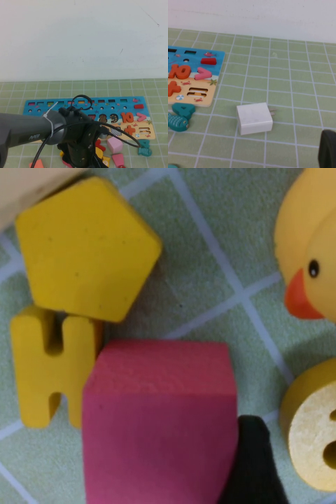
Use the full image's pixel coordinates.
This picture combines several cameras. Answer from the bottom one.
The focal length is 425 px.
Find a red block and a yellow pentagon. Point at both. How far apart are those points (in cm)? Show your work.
Red block: pixel (162, 420), depth ≈ 9.1 cm
Yellow pentagon: pixel (84, 245), depth ≈ 10.1 cm
Difference across the image ≈ 4.4 cm
Depth difference = 10.1 − 9.1 = 1.0 cm
Straight-line distance = √(difference across the image² + depth difference²) = √(4.4² + 1.0²) = 4.5 cm
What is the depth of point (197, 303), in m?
0.119
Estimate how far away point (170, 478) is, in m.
0.094
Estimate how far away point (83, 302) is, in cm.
10.5
